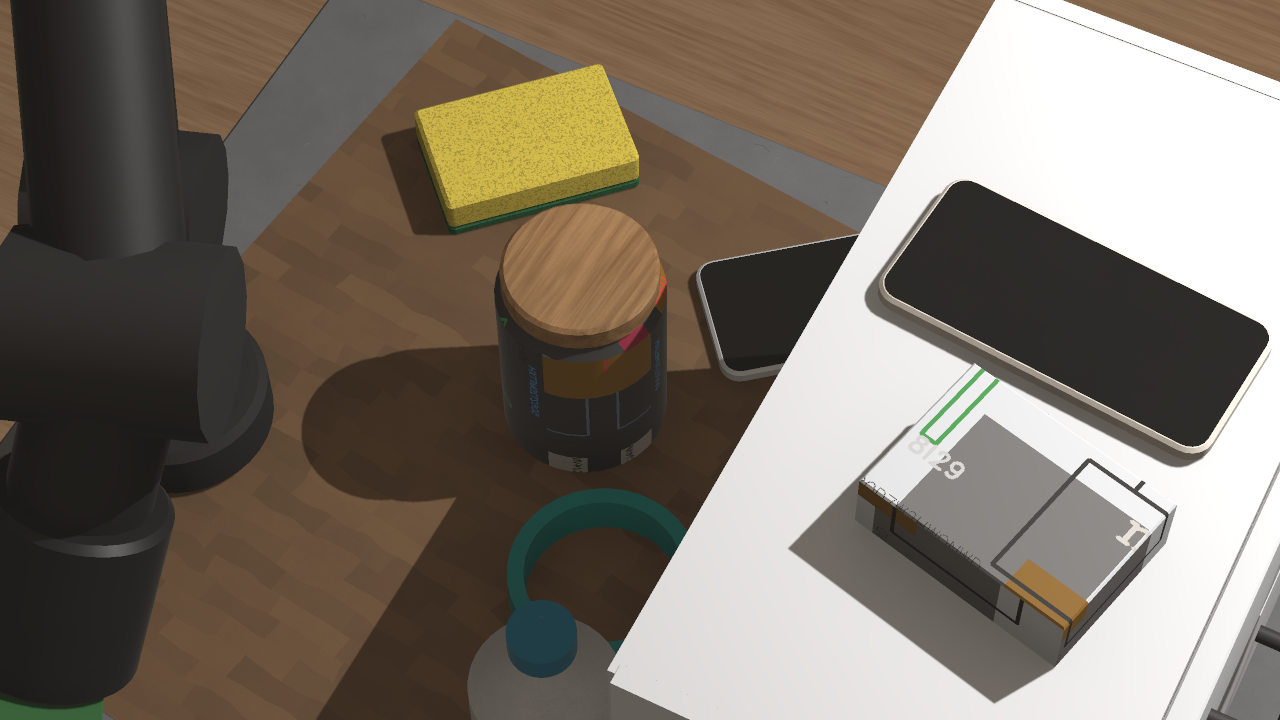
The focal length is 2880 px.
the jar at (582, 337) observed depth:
4.4 feet
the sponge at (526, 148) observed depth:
5.0 feet
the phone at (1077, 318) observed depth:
3.7 feet
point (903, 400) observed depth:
3.7 feet
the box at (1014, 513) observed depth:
3.5 feet
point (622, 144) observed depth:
5.0 feet
